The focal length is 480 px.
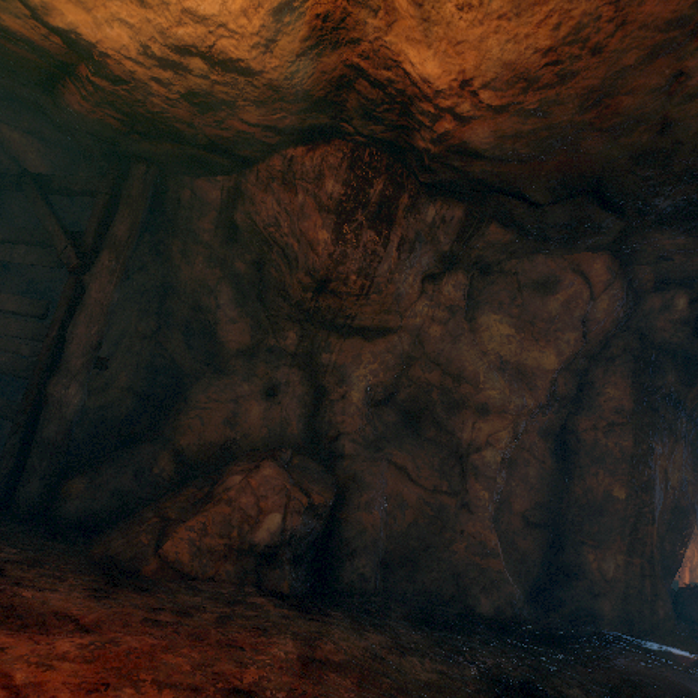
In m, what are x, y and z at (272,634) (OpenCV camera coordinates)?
(-0.53, 1.98, 3.16)

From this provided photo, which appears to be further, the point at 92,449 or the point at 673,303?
the point at 673,303

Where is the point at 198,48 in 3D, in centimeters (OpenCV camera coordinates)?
(-126, -250, 429)

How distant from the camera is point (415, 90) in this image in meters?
4.42

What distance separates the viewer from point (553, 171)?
4953mm

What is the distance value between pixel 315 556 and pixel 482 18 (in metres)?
5.13

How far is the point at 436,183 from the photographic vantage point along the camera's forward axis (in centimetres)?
559

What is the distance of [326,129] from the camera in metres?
5.51

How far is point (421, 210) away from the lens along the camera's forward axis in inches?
232

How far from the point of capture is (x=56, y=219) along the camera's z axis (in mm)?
6189

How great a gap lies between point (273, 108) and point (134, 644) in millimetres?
4638

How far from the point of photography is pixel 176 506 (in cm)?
472

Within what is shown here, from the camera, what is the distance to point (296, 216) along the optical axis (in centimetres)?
605

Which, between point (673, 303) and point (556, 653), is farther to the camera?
point (673, 303)

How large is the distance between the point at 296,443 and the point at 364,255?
2.64 m

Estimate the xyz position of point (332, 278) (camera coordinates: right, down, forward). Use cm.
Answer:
(-19, -81, 581)

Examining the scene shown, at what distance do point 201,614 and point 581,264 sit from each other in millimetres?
6254

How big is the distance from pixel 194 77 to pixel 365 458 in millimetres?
4512

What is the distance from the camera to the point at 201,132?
17.8ft

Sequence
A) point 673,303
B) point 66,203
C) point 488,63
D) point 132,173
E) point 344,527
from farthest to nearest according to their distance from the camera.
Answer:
point 66,203, point 673,303, point 132,173, point 344,527, point 488,63

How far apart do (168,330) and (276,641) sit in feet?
18.6

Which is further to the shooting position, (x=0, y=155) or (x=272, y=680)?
(x=0, y=155)

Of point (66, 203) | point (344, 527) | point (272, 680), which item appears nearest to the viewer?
point (272, 680)
